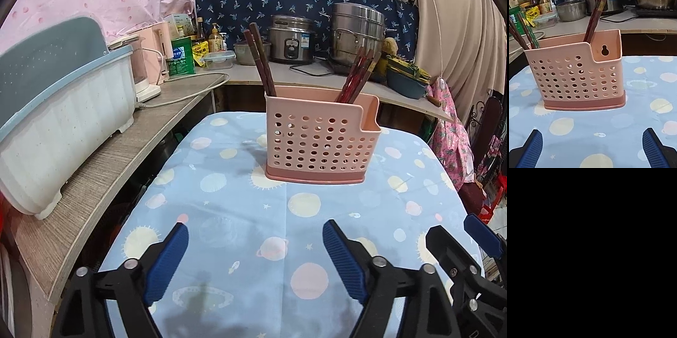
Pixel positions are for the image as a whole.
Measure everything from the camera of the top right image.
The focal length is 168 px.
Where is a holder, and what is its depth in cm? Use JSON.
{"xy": [578, 78], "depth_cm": 31.3}
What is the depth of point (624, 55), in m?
0.844
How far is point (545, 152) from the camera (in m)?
0.275
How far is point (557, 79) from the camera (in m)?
0.323
